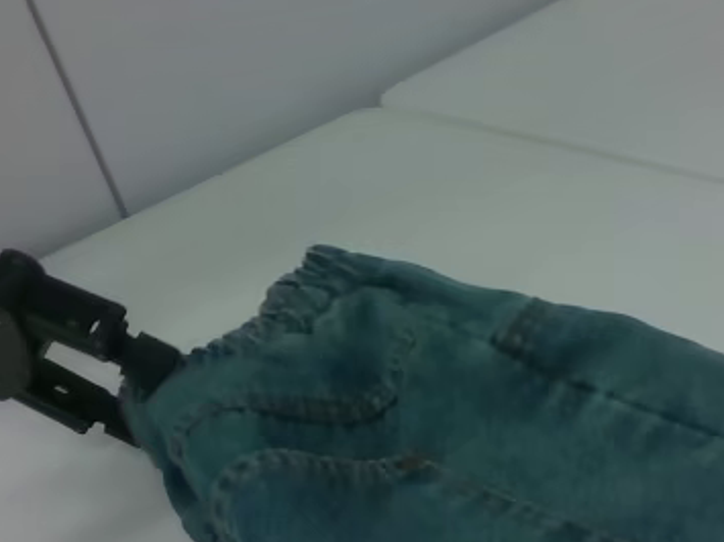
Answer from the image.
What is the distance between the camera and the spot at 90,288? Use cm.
That's 77.1 centimetres.
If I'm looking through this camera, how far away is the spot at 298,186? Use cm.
Estimated at 81.4 centimetres.
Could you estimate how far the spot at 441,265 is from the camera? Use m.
Around 0.644 metres.
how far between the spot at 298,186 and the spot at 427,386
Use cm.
32.0 centimetres or so.
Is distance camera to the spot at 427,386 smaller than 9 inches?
no
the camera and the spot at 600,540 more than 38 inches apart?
no
